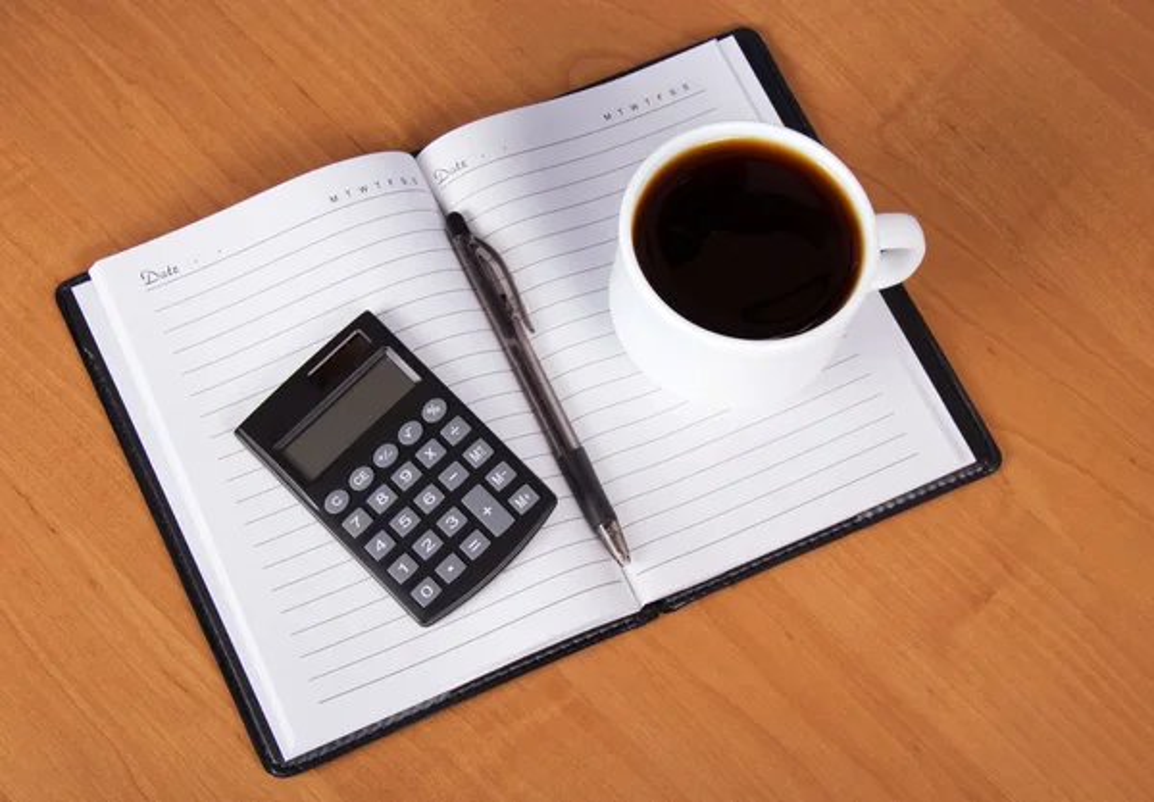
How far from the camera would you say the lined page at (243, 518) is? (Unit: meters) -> Roughly 0.646 m.
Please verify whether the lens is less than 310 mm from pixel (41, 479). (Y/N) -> N.
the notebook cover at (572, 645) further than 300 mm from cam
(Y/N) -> Y.
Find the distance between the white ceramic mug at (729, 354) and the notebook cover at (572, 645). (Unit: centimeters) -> Roughly 11.7 cm.
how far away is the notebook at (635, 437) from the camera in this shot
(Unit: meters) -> Roughly 0.661 m.
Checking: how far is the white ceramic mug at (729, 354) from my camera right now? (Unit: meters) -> Roughly 0.605 m.
